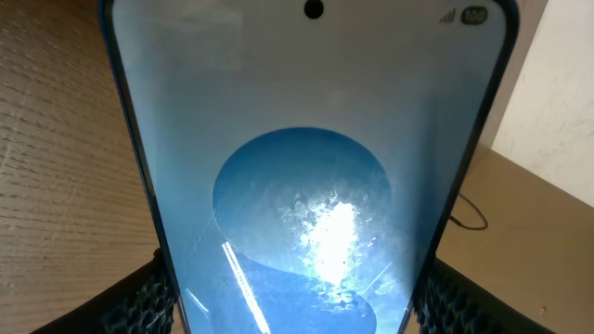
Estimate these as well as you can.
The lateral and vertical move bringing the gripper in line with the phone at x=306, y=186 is 3 mm right and 35 mm up.
